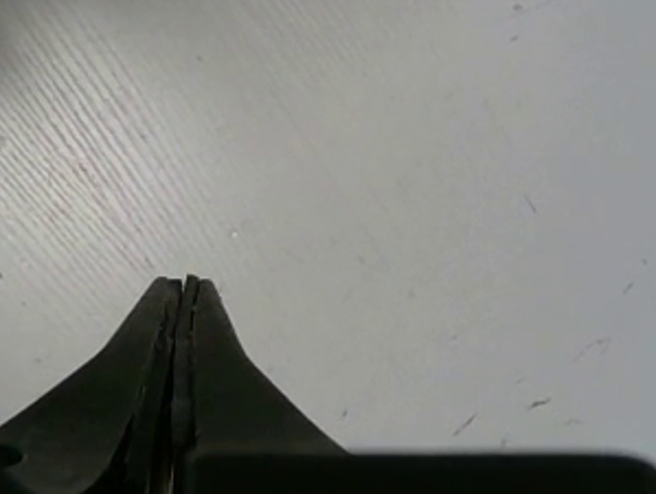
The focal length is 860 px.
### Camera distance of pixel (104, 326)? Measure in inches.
13.3

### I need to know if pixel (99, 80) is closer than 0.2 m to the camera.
No.

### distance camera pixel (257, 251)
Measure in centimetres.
36.8

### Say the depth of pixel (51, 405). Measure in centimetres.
8.8

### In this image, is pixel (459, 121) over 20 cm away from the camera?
Yes.

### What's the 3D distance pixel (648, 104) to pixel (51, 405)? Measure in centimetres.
43.9

